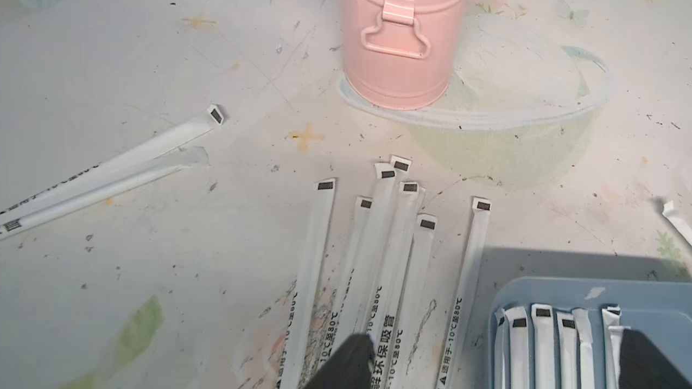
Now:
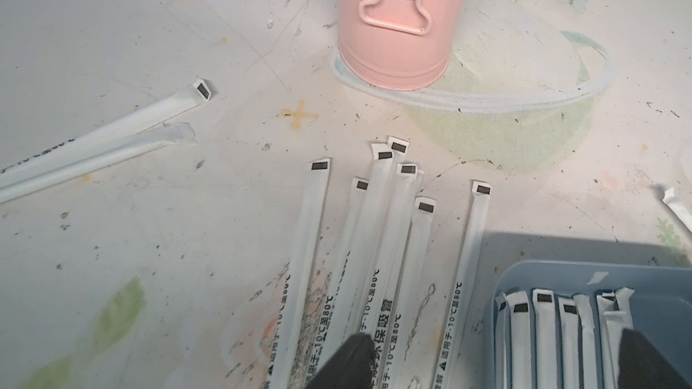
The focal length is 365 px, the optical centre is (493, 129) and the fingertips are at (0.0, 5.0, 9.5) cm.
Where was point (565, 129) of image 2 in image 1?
[564, 144]
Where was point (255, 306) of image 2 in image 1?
[265, 323]
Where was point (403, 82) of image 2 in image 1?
[405, 102]
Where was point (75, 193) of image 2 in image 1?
[98, 217]
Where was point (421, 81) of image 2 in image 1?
[423, 100]
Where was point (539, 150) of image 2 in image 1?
[539, 165]
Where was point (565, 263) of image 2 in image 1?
[562, 279]
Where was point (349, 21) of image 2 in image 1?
[352, 47]
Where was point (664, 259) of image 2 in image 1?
[664, 272]
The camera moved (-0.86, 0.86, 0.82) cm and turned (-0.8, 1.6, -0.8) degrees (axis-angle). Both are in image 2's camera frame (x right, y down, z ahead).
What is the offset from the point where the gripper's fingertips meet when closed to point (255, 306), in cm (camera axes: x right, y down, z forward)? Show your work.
Same point in image 1: (265, 323)
Lens distortion: small, but non-square pixels can throw off triangulation
Estimated depth ≈ 19.7 cm
Right of the camera ≈ -12.8 cm
Down from the camera ≈ 8.9 cm
Offset = (right, down, depth) - fingertips = (-12.8, 8.9, 19.7) - (0.0, 5.0, 9.5) = (-12.8, 3.9, 10.2) cm
Would the fingertips close on that exact spot? no
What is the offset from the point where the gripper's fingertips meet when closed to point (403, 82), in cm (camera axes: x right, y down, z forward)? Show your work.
Same point in image 1: (405, 102)
Lens distortion: small, but non-square pixels can throw off triangulation
Estimated depth ≈ 28.9 cm
Right of the camera ≈ -7.1 cm
Down from the camera ≈ -3.5 cm
Offset = (right, down, depth) - fingertips = (-7.1, -3.5, 28.9) - (0.0, 5.0, 9.5) = (-7.1, -8.5, 19.4) cm
Would the fingertips close on that exact spot? no
